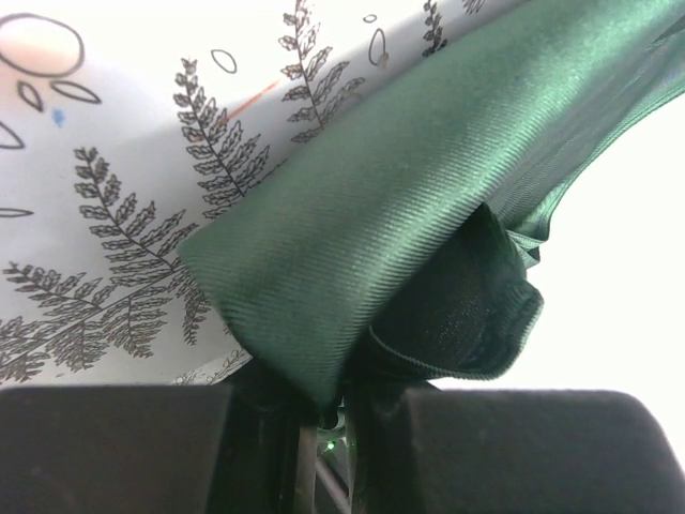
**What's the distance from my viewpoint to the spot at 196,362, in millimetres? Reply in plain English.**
The range from the camera to the spot at 196,362 is 123 millimetres.

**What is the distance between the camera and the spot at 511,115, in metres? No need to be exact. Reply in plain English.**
The range from the camera to the spot at 511,115 is 0.08 metres.

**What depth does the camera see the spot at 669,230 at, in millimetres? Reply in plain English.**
The depth of the spot at 669,230 is 445 millimetres.

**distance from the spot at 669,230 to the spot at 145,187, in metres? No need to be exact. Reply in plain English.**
The actual distance between the spot at 669,230 and the spot at 145,187 is close to 0.54 metres.

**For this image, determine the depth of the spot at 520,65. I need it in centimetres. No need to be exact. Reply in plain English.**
The camera is separated from the spot at 520,65 by 9 centimetres.

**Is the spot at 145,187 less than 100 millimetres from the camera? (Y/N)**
Y.

